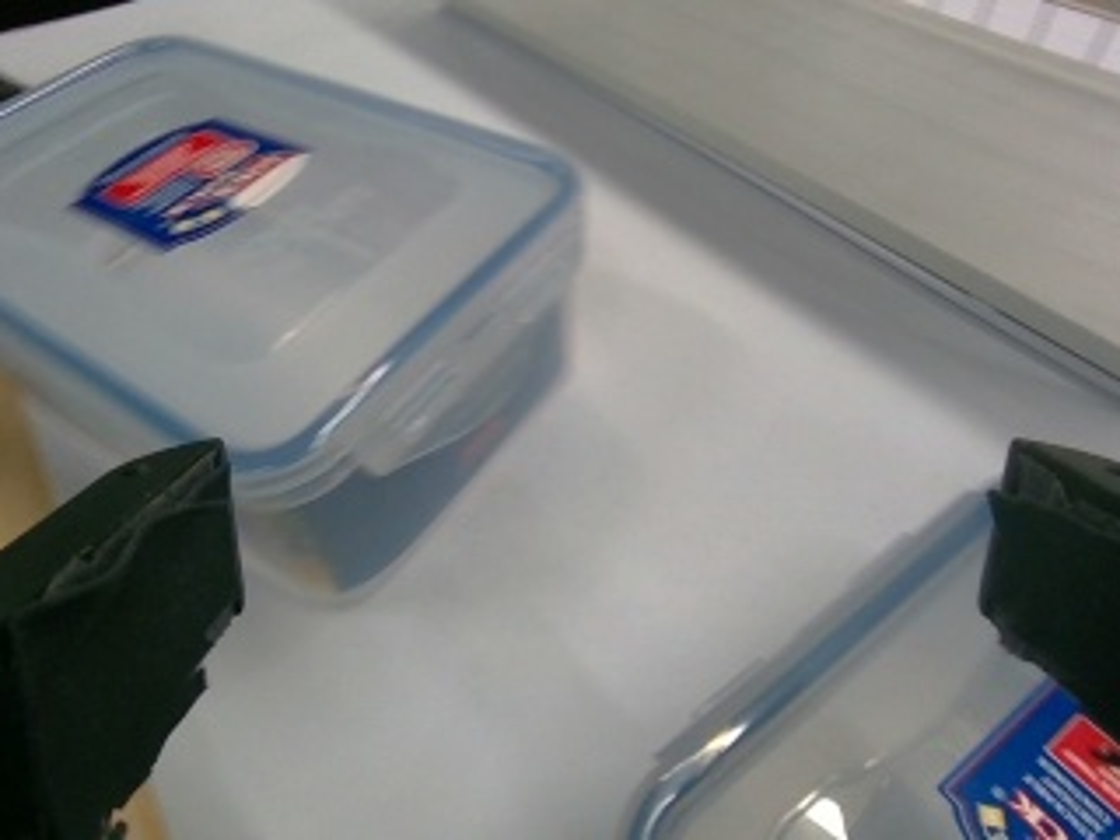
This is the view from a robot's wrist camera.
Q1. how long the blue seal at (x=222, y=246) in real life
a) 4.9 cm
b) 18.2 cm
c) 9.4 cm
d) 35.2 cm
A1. b

